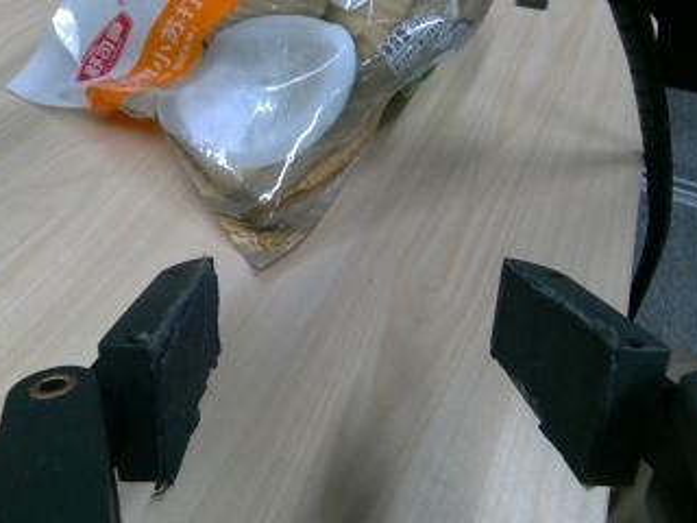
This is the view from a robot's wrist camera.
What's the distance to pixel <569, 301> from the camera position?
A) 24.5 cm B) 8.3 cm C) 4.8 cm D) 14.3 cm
B) 8.3 cm
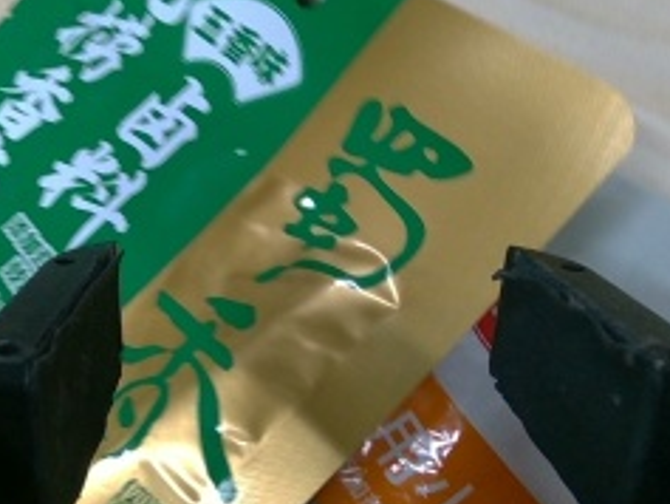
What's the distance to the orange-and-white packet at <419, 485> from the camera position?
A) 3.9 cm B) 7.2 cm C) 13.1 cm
C) 13.1 cm
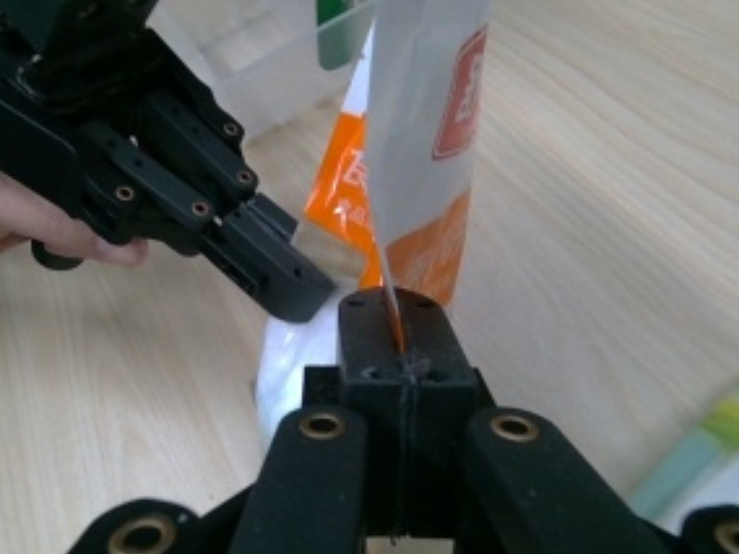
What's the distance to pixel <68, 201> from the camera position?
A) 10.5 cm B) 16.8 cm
B) 16.8 cm
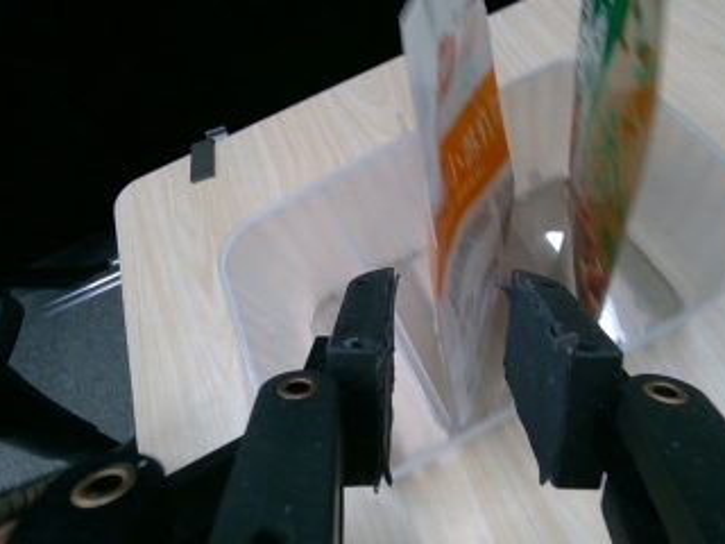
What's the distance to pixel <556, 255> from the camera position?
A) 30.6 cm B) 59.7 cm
A) 30.6 cm
